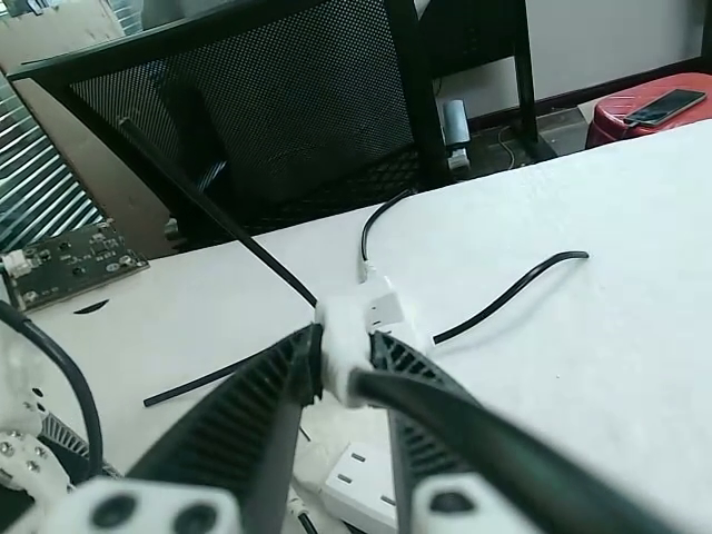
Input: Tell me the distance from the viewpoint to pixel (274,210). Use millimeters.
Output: 754
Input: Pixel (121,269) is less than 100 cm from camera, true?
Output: yes
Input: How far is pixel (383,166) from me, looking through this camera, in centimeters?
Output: 71.2
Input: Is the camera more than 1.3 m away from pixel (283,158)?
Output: no
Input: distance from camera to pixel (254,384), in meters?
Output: 0.103
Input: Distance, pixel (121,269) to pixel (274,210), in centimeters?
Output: 30.0
